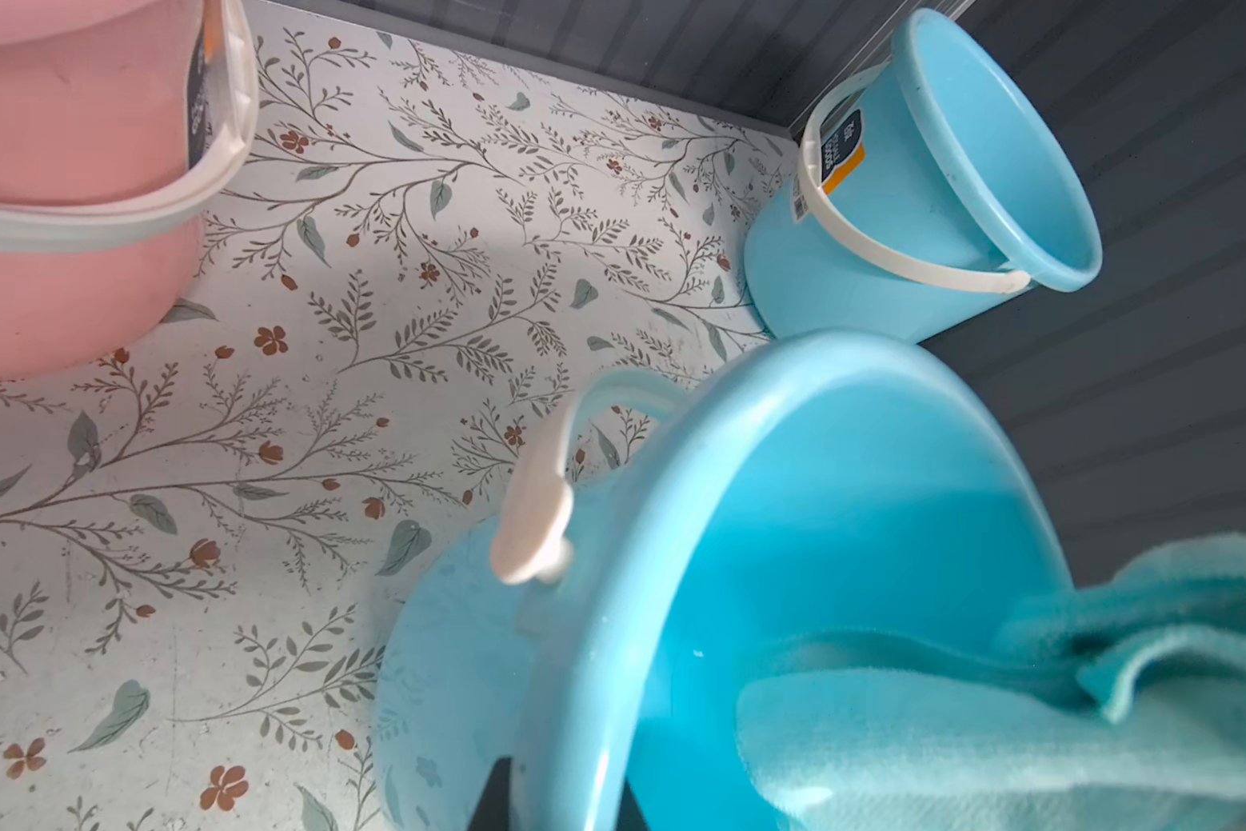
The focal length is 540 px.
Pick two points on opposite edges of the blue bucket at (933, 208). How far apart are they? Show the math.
True span ≈ 19.0 cm
Edge pixels: (810, 117), (987, 309)
Span in pixels = √((987 − 810)² + (309 − 117)²) = 261 px
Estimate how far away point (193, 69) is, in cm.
17.7
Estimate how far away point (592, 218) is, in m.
0.431
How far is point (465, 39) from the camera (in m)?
0.435
